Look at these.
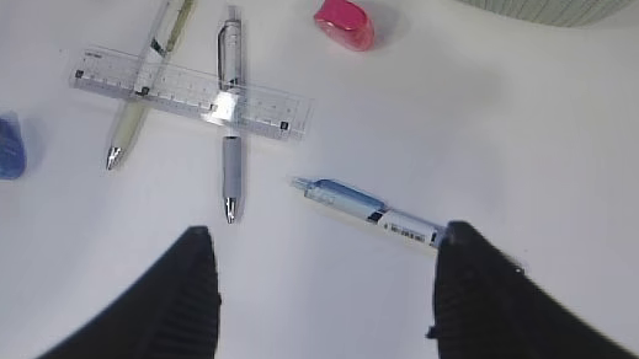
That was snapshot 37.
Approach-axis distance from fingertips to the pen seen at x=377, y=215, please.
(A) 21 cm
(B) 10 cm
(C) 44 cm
(A) 21 cm
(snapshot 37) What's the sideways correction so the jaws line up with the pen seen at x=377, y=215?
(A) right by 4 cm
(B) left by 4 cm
(A) right by 4 cm
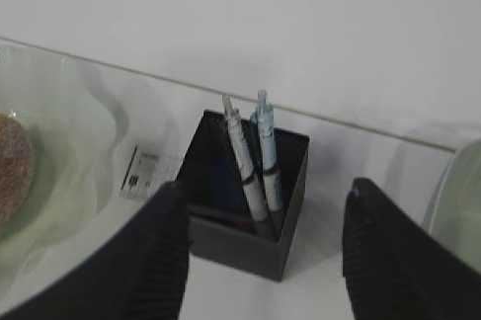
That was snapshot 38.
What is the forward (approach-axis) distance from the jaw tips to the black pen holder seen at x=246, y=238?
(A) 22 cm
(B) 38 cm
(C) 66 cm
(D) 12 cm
(D) 12 cm
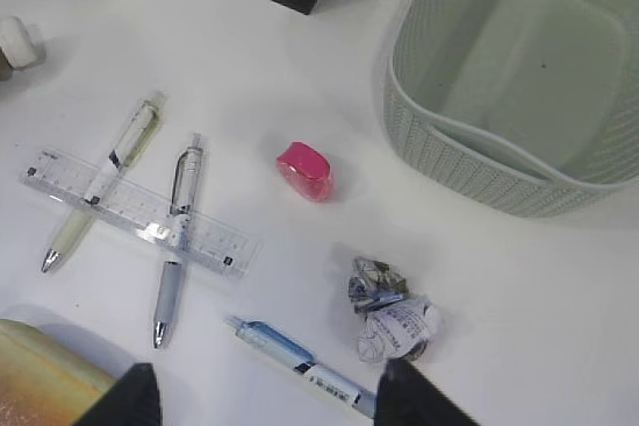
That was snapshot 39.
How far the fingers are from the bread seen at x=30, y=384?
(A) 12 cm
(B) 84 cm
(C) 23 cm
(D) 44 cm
(C) 23 cm
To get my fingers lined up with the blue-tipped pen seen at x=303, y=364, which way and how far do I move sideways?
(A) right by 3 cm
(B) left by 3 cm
(A) right by 3 cm
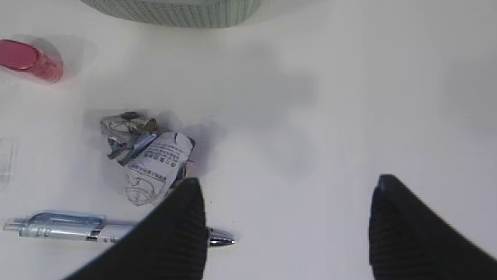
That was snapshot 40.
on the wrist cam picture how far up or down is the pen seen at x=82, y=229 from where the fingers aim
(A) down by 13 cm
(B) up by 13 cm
(A) down by 13 cm
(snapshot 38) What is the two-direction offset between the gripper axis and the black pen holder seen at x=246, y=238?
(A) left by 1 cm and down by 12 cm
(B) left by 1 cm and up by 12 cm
(A) left by 1 cm and down by 12 cm
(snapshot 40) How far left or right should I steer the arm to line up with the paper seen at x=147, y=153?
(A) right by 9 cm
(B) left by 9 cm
(B) left by 9 cm
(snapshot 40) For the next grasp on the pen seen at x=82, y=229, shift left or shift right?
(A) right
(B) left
(B) left
